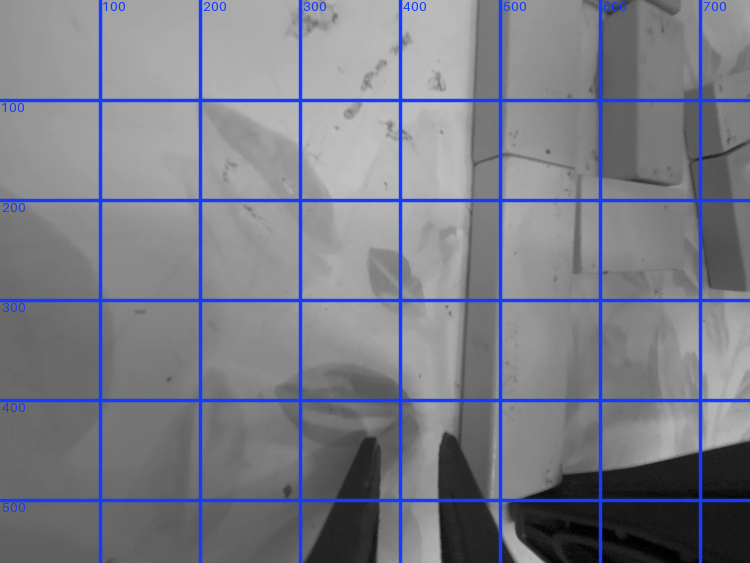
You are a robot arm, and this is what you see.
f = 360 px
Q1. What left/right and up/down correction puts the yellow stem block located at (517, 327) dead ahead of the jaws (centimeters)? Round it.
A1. 3 cm to the right, 3 cm up

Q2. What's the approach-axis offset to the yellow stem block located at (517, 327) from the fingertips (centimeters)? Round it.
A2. 2 cm

